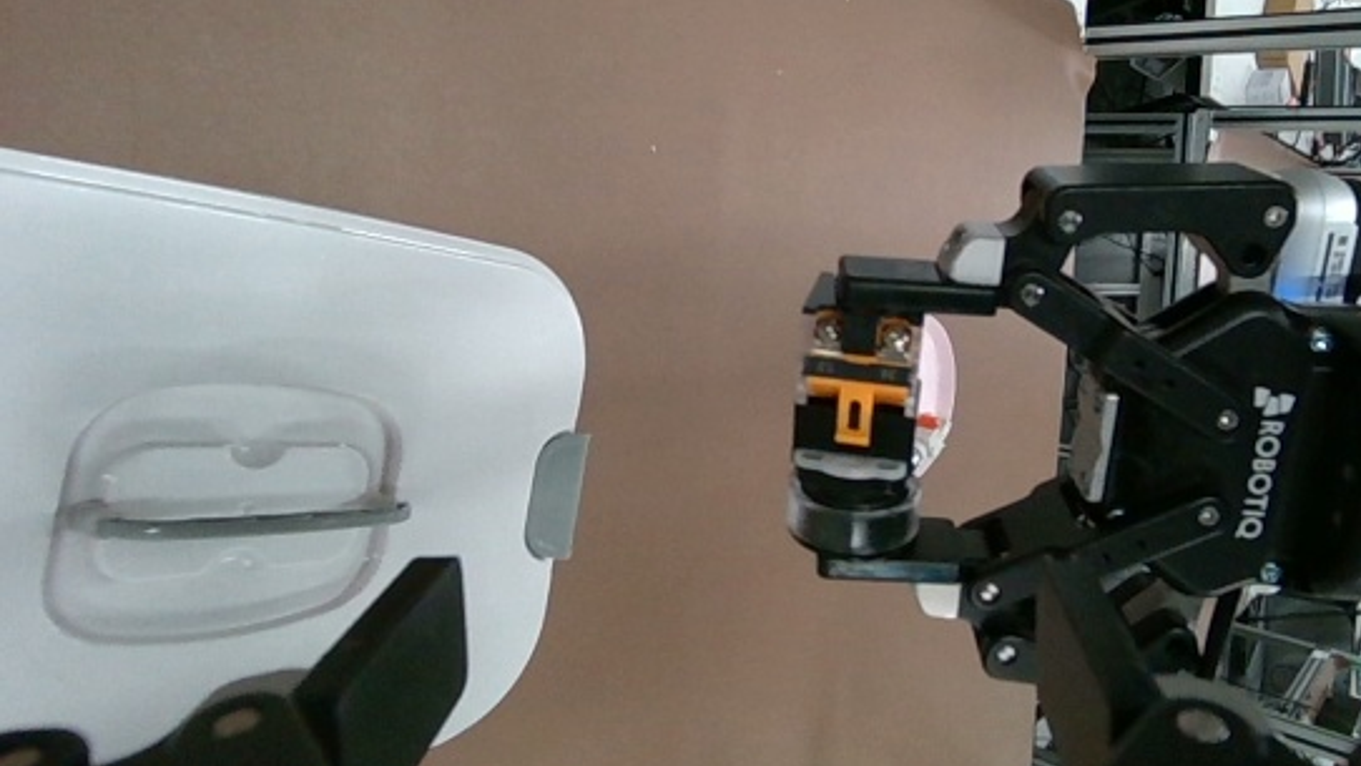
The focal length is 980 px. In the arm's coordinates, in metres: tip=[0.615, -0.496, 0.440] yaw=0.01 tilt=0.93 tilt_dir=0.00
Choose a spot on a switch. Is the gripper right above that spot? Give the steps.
Switch: at (860, 418)
Going straight down, the gripper lands at: (113, 389)
Gap right in the image ~ 0.054 m
Gap up in the image ~ 0.019 m, after correcting for the viewing angle (in raw pixels, the point is below the landing spot)
Image right, in the arm's axes = (cos(yaw), sin(yaw)) = (cos(0.01), sin(0.01)) = (1.000, 0.010)
Image up, in the arm's axes = (-sin(yaw), cos(yaw)) = (-0.010, 1.000)
Move = gap right * image right + gap up * image up = 0.054 * (1.000, 0.010) + 0.019 * (-0.010, 1.000) = (0.054, 0.020) m
New position = tip + move = (0.615, -0.496) + (0.054, 0.020) = (0.669, -0.476) m
Length of the move = sqrt(0.054**2 + 0.020**2) = 0.058 m
Lined up (within 0.02 m)? 0.058 >= 0.02, so no
